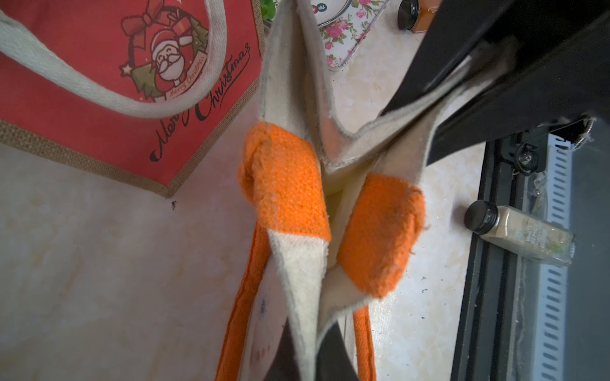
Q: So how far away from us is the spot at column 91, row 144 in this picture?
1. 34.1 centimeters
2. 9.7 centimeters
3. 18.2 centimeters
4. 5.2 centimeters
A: 3. 18.2 centimeters
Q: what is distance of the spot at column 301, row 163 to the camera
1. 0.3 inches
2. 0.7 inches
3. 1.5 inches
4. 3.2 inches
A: 4. 3.2 inches
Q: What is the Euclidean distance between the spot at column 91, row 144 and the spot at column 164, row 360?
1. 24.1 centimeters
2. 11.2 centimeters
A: 1. 24.1 centimeters
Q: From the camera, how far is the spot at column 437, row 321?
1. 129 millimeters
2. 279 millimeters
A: 2. 279 millimeters
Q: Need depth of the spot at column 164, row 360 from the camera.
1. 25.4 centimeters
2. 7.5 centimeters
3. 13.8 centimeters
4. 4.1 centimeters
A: 1. 25.4 centimeters
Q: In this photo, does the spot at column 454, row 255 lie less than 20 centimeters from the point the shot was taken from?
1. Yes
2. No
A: 2. No
